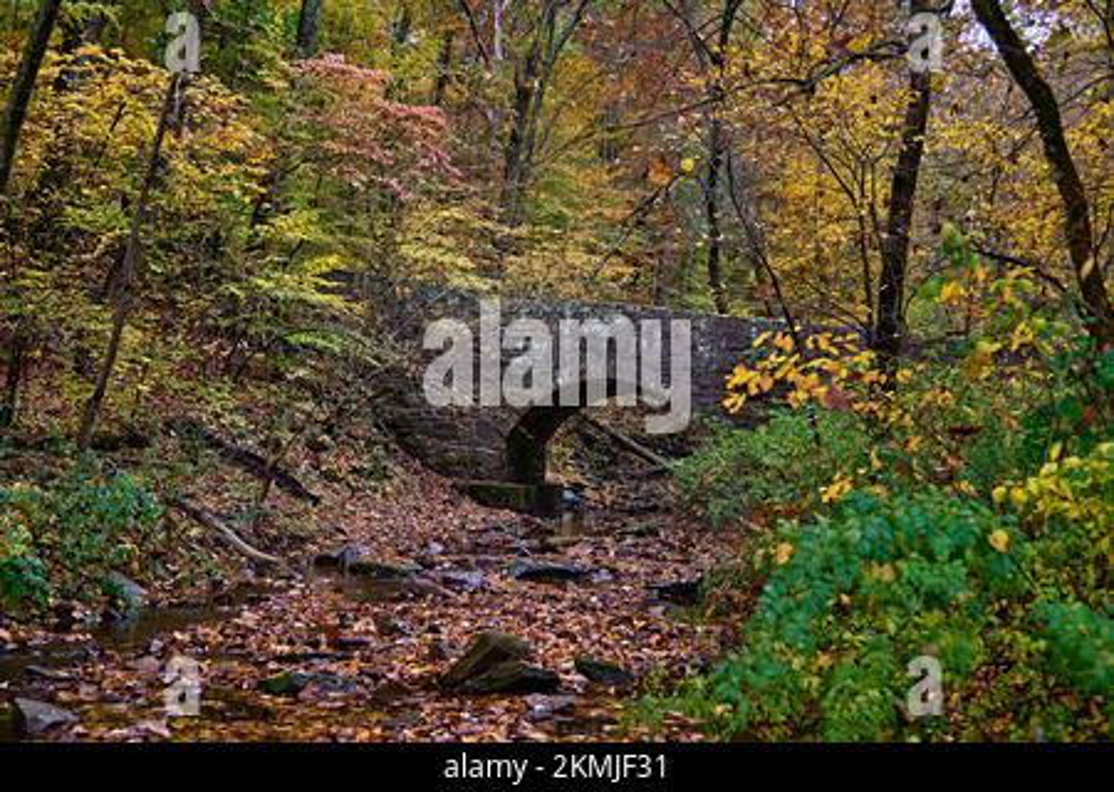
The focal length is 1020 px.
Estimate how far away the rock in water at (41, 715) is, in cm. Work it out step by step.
Endpoints: (13, 706), (77, 719)
Real size ≈ 30.0 cm
Size in pixels = √((77 - 13)² + (719 - 706)²) = 65 px
Distance from the camera = focal length × real size / size in pixels = 1020 × 30.0 / 65 = 470.8 cm
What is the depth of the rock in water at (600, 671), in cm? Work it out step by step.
Endpoints: (574, 664), (633, 679)
Real size ≈ 37.1 cm
Size in pixels = √((633 - 574)² + (679 - 664)²) = 61 px
Distance from the camera = focal length × real size / size in pixels = 1020 × 37.1 / 61 = 620.4 cm
